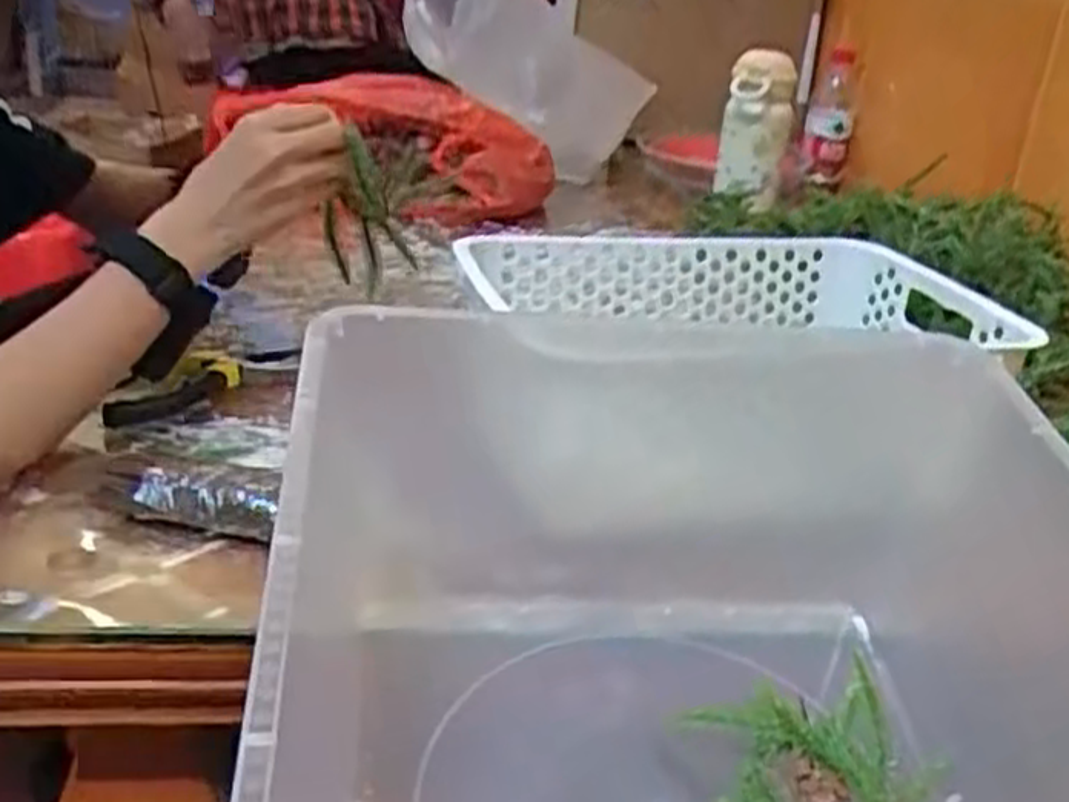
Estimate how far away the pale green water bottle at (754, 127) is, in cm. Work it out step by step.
Edge pixels: (783, 51), (753, 204)
Real size ≈ 18.0 cm
Apparent size = √((783 − 753)² + (204 − 51)²) = 156 px
Focal length ≈ 1100 px
Depth = focal length × real size / apparent size = 1100 × 18.0 / 156 = 126.9 cm
